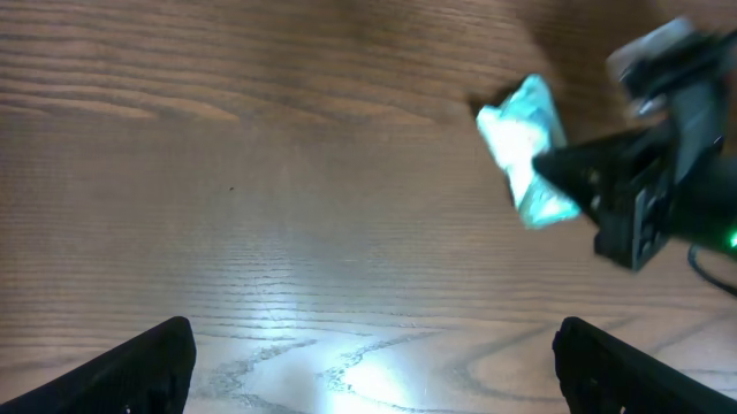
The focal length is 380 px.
Q: State whether the wipes packet at (521, 128) appears left or right of the gripper.
A: My answer: right.
Q: Determine the axial distance between the fingertips and the wipes packet at (521, 128).
A: Around 23.9 cm forward.
